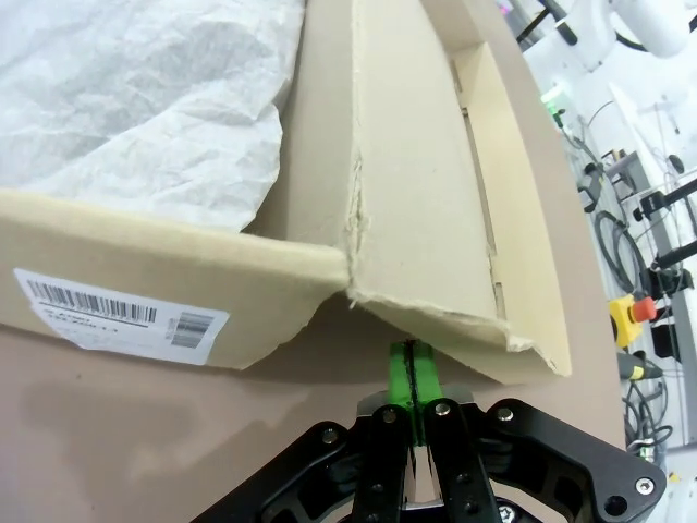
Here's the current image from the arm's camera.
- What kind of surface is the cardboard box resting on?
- It is resting on a plain, brownish flat surface.
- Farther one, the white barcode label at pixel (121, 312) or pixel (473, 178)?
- pixel (473, 178)
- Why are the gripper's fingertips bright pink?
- They're green, not pink.
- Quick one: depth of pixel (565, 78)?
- 624 millimeters
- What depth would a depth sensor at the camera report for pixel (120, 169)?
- 98 millimeters
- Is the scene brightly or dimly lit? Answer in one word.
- Brightly
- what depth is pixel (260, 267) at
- 68 millimeters
